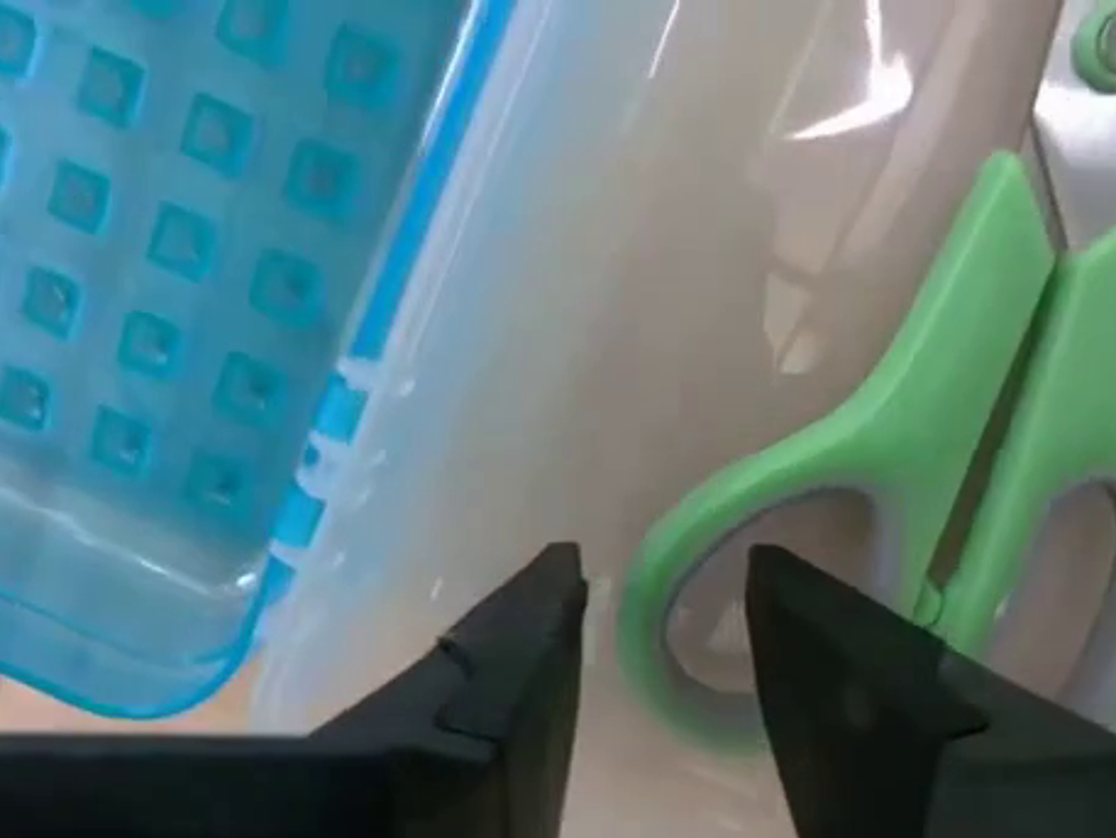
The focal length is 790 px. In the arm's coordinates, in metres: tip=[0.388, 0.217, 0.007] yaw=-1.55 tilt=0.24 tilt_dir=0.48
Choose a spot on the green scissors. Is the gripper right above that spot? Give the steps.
Green scissors: pixel (1031, 499)
Where the gripper would land: (678, 584)
Error right in the image ≈ 0.046 m
Error up in the image ≈ 0.013 m
Image right, in the arm's axes = (cos(yaw), sin(yaw)) = (cos(-1.55), sin(-1.55)) = (0.021, -1.000)
Image up, in the arm's axes = (-sin(yaw), cos(yaw)) = (1.000, 0.021)
Move = error right · image right + error up · image up = 0.046 · (0.021, -1.000) + 0.013 · (1.000, 0.021) = (0.014, -0.046) m
Target = tip + move = (0.388, 0.217) + (0.014, -0.046) = (0.402, 0.171) m
Distance to move = √(0.014² + (-0.046)²) = 0.048 m
Lined up (within 0.02 m)? 0.048 ≥ 0.02, so no
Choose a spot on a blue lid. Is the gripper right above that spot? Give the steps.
Blue lid: pixel (89, 291)
Where the gripper would land: (678, 584)
Error right in the image ≈ -0.092 m
Error up in the image ≈ 0.041 m
Image right, in the arm's axes = (cos(yaw), sin(yaw)) = (cos(-1.55), sin(-1.55)) = (0.021, -1.000)
Image up, in the arm's axes = (-sin(yaw), cos(yaw)) = (1.000, 0.021)
Move = error right · image right + error up · image up = -0.092 · (0.021, -1.000) + 0.041 · (1.000, 0.021) = (0.039, 0.093) m
Target = tip + move = (0.388, 0.217) + (0.039, 0.093) = (0.427, 0.310) m
Distance to move = √(0.039² + 0.093²) = 0.101 m
Lined up (within 0.02 m)? 0.101 ≥ 0.02, so no
